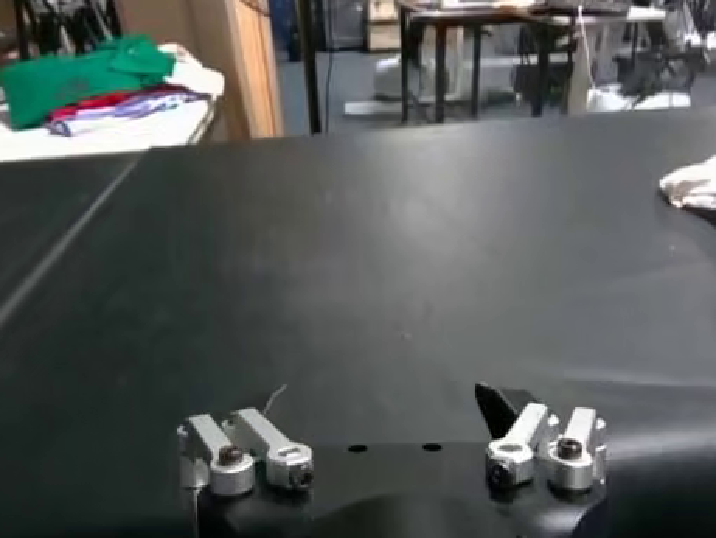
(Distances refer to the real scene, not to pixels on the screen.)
pixel 139,434 ↔ pixel 371,34 distance: 622.2cm
range to pixel 75,445: 28.1cm
camera-to-pixel 371,34 distance: 585.5cm
pixel 637,412 z distance from camera: 27.7cm
farther one between pixel 139,434 and pixel 261,339: pixel 261,339
pixel 56,251 depth estimate: 47.3cm
range to pixel 632,44: 336.4cm
spatial distance pixel 632,44 to pixel 637,412: 384.6cm
